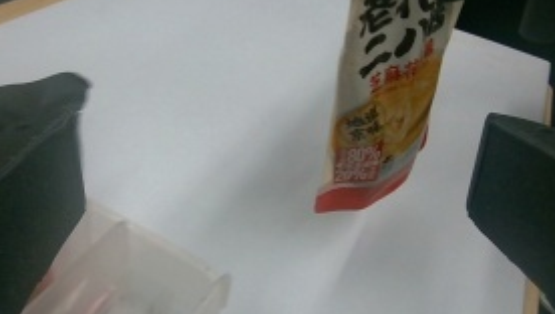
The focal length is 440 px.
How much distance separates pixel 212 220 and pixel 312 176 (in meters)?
0.087

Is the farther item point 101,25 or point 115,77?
point 101,25

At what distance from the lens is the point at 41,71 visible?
37.3cm

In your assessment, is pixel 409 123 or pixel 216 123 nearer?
pixel 409 123

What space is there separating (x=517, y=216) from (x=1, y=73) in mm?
408

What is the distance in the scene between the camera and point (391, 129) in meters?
0.228

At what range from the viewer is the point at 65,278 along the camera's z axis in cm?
17.6

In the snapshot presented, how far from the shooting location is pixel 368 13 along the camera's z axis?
0.588 ft

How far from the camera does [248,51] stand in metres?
0.454

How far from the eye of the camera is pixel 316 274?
26.8 centimetres

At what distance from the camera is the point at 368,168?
23.7 centimetres

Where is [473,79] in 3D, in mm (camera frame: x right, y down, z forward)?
(212, -84, 485)

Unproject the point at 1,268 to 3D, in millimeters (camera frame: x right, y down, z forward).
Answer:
(-42, 17, 64)

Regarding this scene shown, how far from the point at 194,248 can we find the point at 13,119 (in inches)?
6.51

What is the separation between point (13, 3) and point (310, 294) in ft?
1.557

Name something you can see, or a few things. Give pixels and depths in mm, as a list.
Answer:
- pouch (385, 73): 203 mm

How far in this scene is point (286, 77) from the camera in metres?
0.428

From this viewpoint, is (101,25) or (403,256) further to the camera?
(101,25)
